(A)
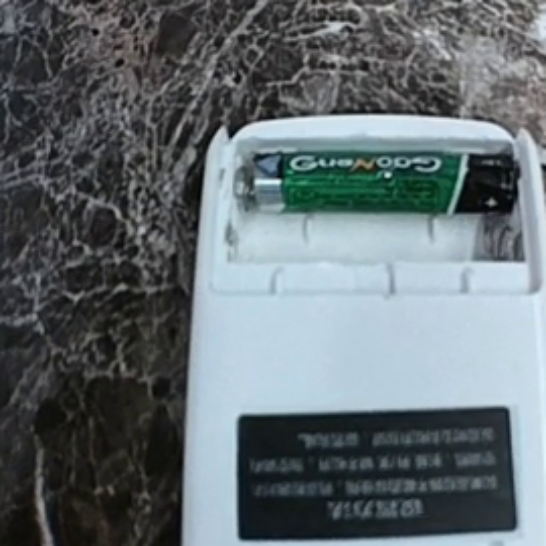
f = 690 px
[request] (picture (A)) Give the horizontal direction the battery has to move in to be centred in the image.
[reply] left
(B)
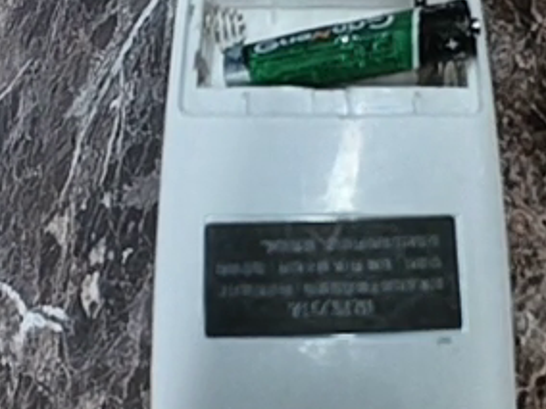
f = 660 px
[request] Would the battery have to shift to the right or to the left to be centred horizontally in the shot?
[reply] left
